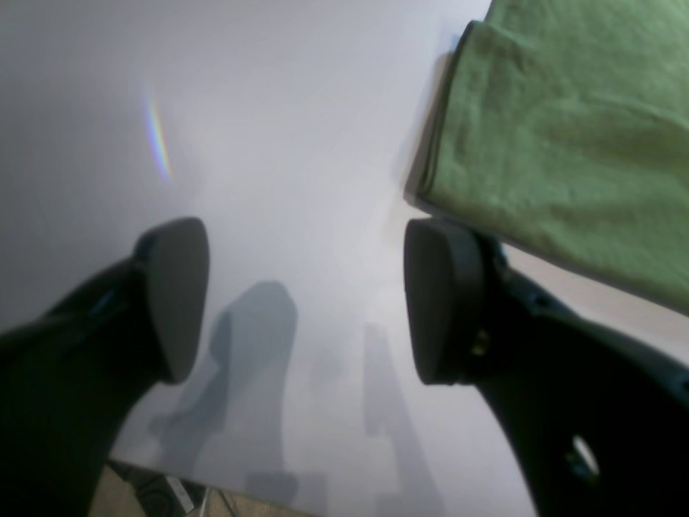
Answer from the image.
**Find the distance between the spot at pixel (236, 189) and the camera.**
about 18.5 cm

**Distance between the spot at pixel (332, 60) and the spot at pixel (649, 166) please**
about 19.3 cm

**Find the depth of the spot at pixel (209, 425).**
about 16.7 cm

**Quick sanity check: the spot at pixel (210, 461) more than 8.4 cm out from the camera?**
yes

